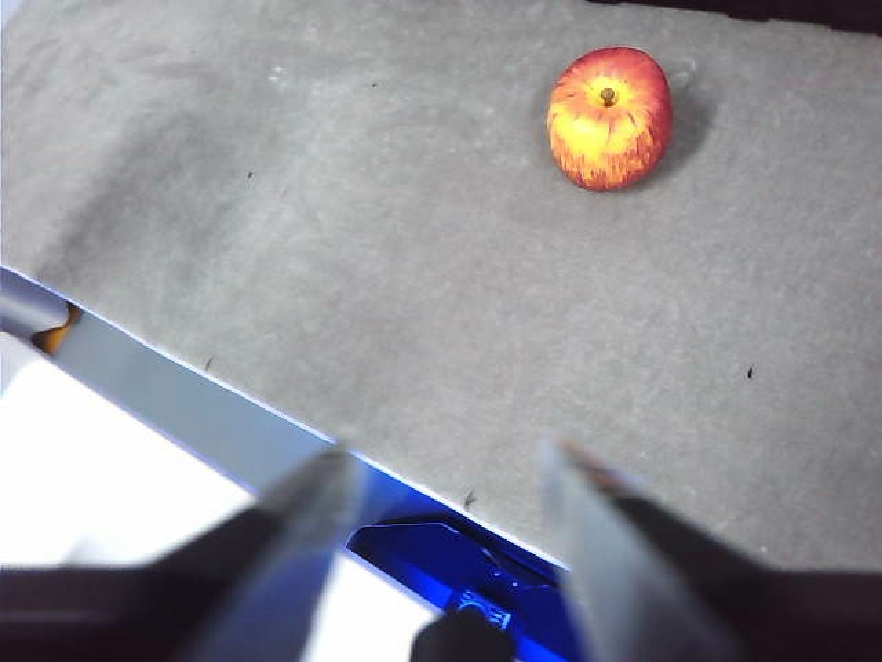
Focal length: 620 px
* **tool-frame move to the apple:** 0.083 m right, 0.057 m up and 0.232 m forward
